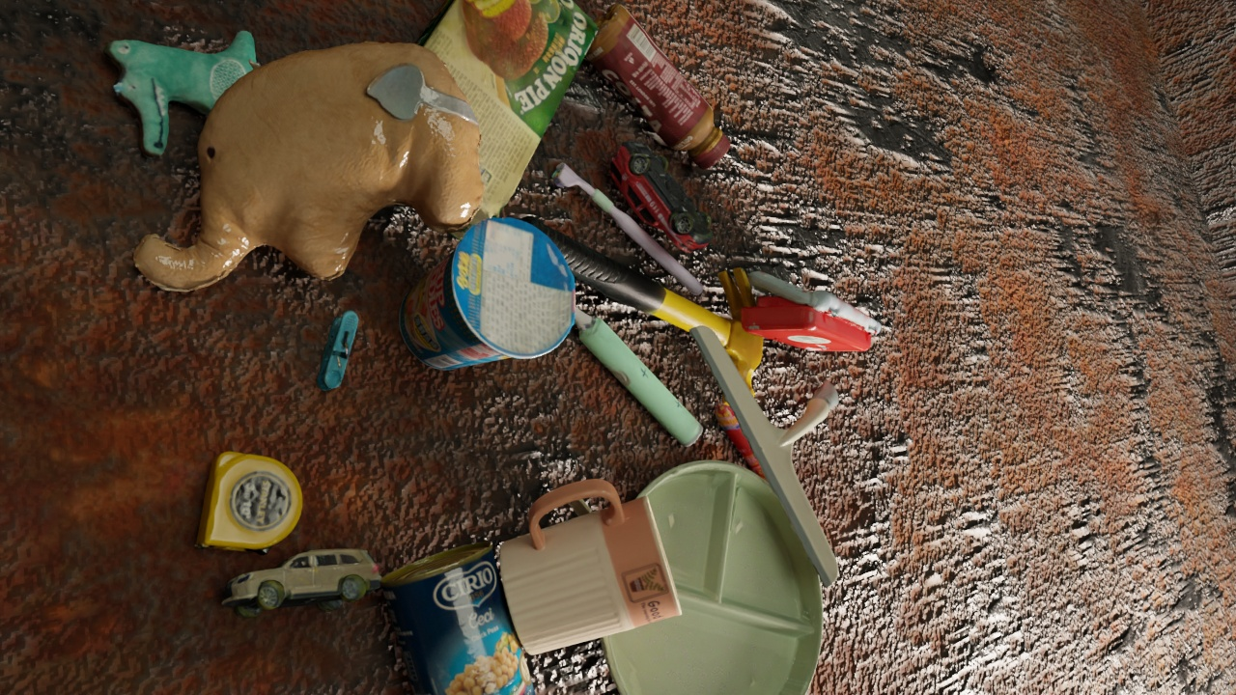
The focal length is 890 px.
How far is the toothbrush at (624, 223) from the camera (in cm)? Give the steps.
Opposite edges: (555, 169), (703, 288)
Physical size across the view ≈ 17.5 cm
Size in pixels = sqrt((703 - 555)^2 + (288 - 169)^2) = 190 px
Distance = focal length * physical size / size in pixels = 890 * 17.5 / 190 = 82.0 cm
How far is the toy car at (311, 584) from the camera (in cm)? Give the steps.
Opposite edges: (226, 589), (381, 575)
Physical size across the view ≈ 9.5 cm
Size in pixels = sqrt((381 - 226)^2 + (589 - 575)^2) = 156 px
Distance = focal length * physical size / size in pixels = 890 * 9.5 / 156 = 54.2 cm
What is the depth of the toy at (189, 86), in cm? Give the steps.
Opposite edges: (107, 52), (255, 52)
Physical size across the view ≈ 9.6 cm
Size in pixels = 255 - 107 = 148 px
Distance = focal length * physical size / size in pixels = 890 * 9.6 / 148 = 57.7 cm
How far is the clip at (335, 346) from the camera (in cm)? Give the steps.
Opposite edges: (350, 310), (326, 391)
Physical size across the view ≈ 5.7 cm
Size in pixels = sqrt((350 - 326)^2 + (391 - 310)^2) = 84 px
Distance = focal length * physical size / size in pixels = 890 * 5.7 / 84 = 60.4 cm
